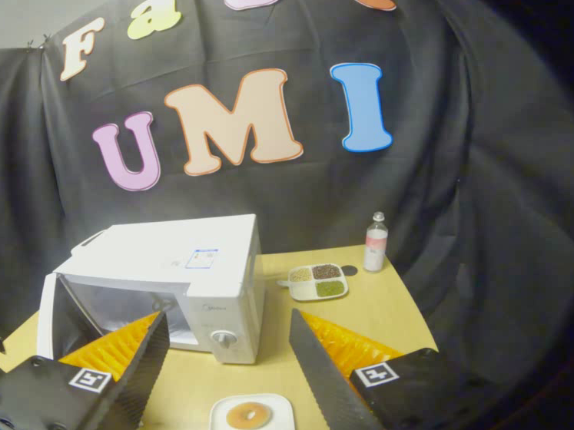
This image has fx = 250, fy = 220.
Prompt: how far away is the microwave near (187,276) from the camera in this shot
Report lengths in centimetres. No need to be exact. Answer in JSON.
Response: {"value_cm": 34}

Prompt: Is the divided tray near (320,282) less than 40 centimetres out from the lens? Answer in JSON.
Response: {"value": false}

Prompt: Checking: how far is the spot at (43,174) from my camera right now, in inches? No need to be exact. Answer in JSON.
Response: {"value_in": 24}

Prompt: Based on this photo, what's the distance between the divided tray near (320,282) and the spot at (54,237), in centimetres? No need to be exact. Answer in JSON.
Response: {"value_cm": 108}

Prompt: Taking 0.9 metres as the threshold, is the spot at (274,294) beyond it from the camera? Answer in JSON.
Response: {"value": false}

